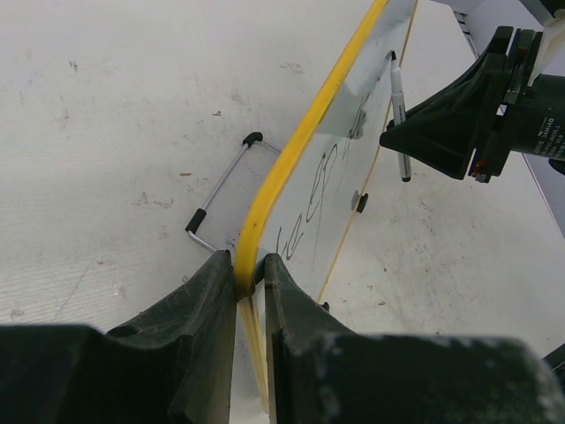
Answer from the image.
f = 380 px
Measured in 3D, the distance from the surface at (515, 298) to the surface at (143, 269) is 567 millimeters.
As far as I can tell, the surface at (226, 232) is 394 millimeters from the camera.
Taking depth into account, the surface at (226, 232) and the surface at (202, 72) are 199 millimeters apart.
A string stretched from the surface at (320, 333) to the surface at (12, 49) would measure 418 millimeters.
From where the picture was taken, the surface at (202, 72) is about 451 millimeters away.
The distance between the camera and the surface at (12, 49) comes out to 346 millimeters.
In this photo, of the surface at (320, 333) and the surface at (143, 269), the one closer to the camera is the surface at (320, 333).
